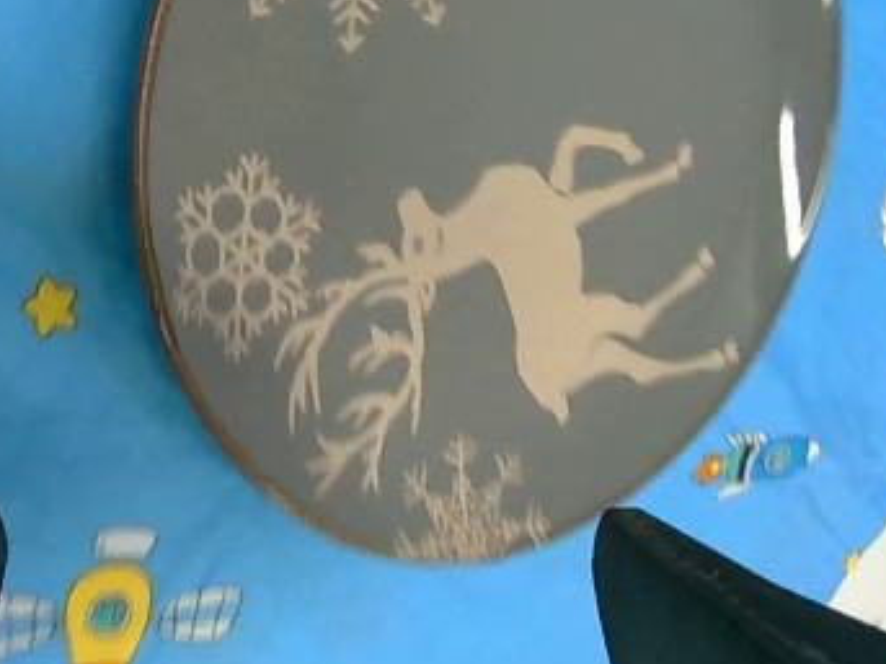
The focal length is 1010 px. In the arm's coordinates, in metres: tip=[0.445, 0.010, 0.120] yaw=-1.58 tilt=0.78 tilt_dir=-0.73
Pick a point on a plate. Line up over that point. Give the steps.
Plate: at (492, 89)
Spot straight below the gripper: (85, 372)
Error right in the picture ≈ 0.103 m
Error up in the picture ≈ 0.059 m
Picture right, in the arm's axes = (cos(yaw), sin(yaw)) = (cos(-1.58), sin(-1.58)) = (-0.009, -1.000)
Picture up, in the arm's axes = (-sin(yaw), cos(yaw)) = (1.000, -0.009)
Move = error right * picture right + error up * picture up = 0.103 * (-0.009, -1.000) + 0.059 * (1.000, -0.009) = (0.058, -0.104) m
Goal = tip + move = (0.445, 0.010) + (0.058, -0.104) = (0.503, -0.094) m
Distance to move = sqrt(0.058^2 + (-0.104)^2) = 0.119 m
Lined up to begin with (within 0.02 m)? 0.119 >= 0.02, so no
